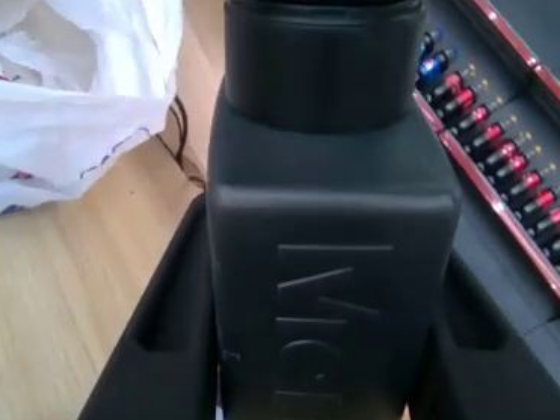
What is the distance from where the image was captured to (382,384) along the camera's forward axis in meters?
0.087

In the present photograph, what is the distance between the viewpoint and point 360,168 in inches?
2.75

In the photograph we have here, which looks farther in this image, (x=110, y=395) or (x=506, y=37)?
(x=506, y=37)

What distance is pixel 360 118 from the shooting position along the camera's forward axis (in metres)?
0.074

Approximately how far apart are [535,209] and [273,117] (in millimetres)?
1759

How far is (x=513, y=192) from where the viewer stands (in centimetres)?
164.5

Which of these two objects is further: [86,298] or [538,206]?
[538,206]

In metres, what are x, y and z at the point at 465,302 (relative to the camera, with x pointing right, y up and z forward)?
(0.035, -0.017, 0.092)

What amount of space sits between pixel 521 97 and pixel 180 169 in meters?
1.603

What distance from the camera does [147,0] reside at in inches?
13.80

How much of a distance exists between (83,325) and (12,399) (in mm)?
60

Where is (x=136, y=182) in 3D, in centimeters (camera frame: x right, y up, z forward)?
(-11.6, 2.2, 39.8)

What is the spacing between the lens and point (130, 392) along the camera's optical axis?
2.80 inches

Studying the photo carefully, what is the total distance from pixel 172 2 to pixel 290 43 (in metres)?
0.319

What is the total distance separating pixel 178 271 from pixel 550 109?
1880mm

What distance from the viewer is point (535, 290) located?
1.701 metres

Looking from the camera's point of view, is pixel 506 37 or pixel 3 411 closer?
pixel 3 411

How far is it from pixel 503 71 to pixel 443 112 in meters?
0.261

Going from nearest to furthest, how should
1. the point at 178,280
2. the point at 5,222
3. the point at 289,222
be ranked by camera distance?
1. the point at 289,222
2. the point at 178,280
3. the point at 5,222

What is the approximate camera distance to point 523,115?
1735 millimetres

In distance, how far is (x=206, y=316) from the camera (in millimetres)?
86

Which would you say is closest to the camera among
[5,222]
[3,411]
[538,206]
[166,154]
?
[3,411]

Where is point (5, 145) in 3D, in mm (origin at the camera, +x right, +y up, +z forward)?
(-130, 30, 231)
